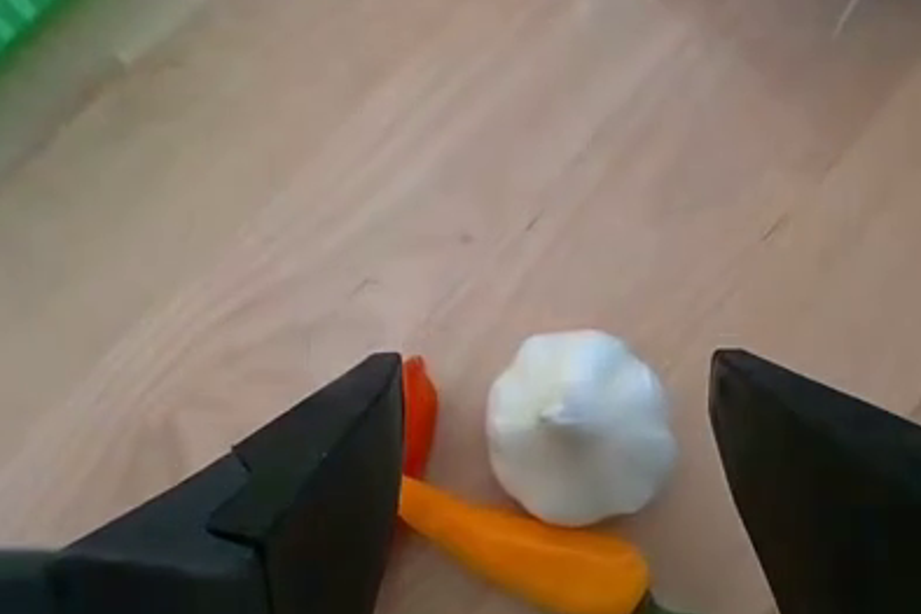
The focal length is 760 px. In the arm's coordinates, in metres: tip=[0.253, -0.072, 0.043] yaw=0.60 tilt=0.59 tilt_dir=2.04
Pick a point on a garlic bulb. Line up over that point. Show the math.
Garlic bulb: pixel (583, 449)
Where the gripper would land: (525, 403)
Error right in the image ≈ 0.010 m
Error up in the image ≈ -0.008 m
Image right, in the arm's axes = (cos(yaw), sin(yaw)) = (cos(0.60), sin(0.60)) = (0.825, 0.565)
Image up, in the arm's axes = (-sin(yaw), cos(yaw)) = (-0.565, 0.825)
Move = error right × image right + error up × image up = 0.010 × (0.825, 0.565) + (-0.008) × (-0.565, 0.825) = (0.013, -0.001) m
New position = tip + move = (0.253, -0.072) + (0.013, -0.001) = (0.266, -0.073) m
Distance to move = √(0.013² + (-0.001)²) = 0.013 m
Lined up before the move (within 0.02 m)? 0.013 < 0.02, so yes
